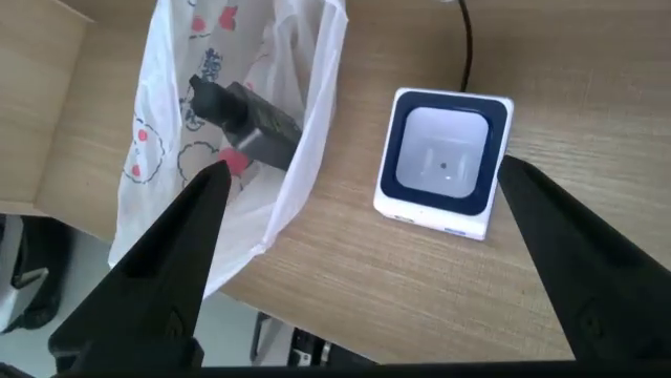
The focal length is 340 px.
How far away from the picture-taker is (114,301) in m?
0.070

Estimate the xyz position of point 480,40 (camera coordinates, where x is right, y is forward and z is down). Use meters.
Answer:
(0.145, 0.339, -0.145)

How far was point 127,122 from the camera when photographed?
49.2 cm

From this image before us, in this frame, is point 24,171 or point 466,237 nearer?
point 466,237

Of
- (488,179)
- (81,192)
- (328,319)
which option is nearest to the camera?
(488,179)

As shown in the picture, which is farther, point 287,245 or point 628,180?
point 287,245

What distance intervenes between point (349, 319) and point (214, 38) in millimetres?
318

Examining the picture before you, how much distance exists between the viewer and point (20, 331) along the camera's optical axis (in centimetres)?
154.6

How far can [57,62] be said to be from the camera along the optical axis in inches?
21.62

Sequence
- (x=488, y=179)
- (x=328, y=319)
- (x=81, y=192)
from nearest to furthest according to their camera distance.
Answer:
(x=488, y=179), (x=328, y=319), (x=81, y=192)

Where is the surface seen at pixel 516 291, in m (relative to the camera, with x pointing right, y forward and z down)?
(0.154, 0.289, 0.088)

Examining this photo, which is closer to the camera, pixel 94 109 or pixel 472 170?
pixel 472 170

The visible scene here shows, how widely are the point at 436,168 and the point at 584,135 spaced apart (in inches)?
5.51

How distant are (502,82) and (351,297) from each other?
0.821ft

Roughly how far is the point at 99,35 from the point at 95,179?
0.246 metres

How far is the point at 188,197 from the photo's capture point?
10.1 cm

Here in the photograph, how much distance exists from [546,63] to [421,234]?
7.64 inches

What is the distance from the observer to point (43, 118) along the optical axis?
1.809 ft

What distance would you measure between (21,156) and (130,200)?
1.161 feet

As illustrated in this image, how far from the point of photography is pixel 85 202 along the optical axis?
49.4cm

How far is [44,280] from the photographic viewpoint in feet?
4.928

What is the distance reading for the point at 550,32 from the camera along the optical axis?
31.8 cm

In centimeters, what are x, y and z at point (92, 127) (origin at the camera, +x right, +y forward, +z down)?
(-36.6, 51.9, -9.0)
